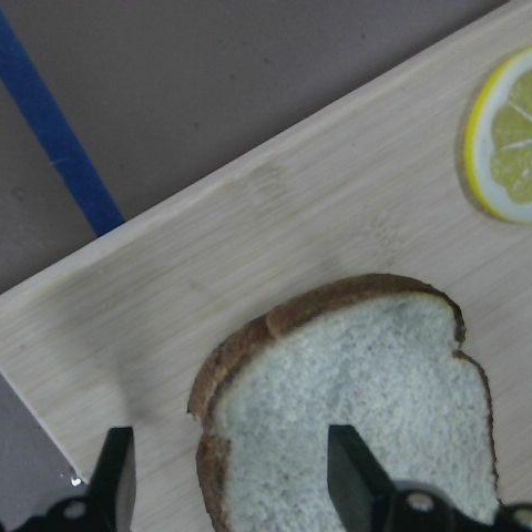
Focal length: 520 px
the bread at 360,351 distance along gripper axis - 0.006 metres
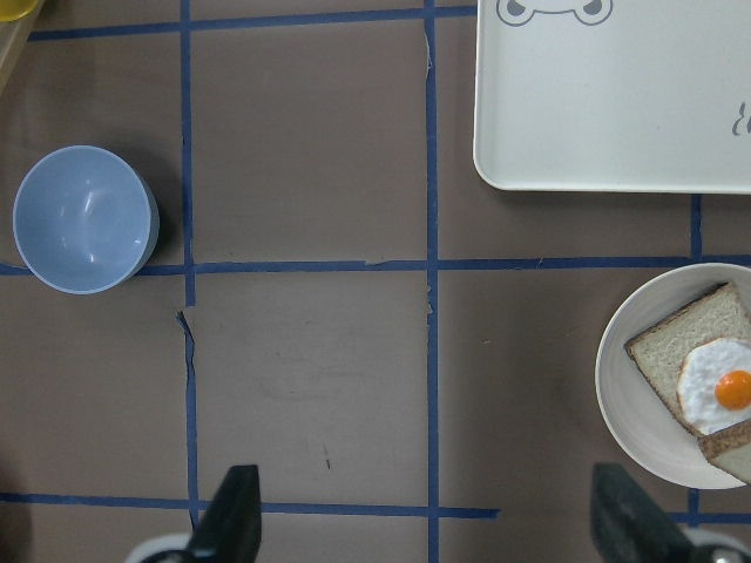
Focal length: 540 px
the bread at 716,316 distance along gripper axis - 0.323 metres
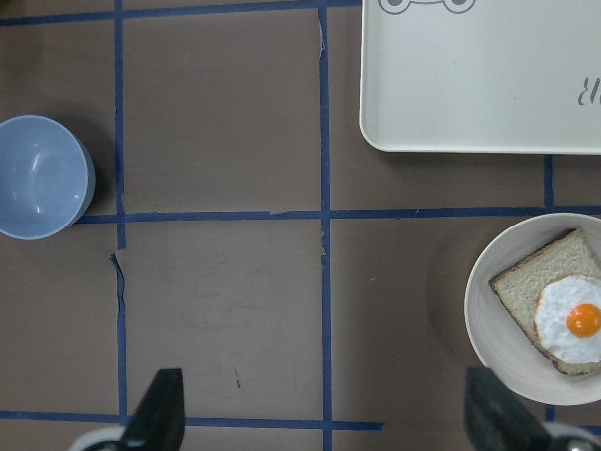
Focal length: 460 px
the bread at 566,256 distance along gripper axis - 0.323 metres
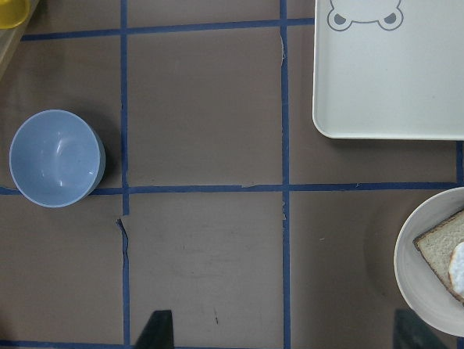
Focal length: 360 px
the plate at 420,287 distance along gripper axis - 0.333 metres
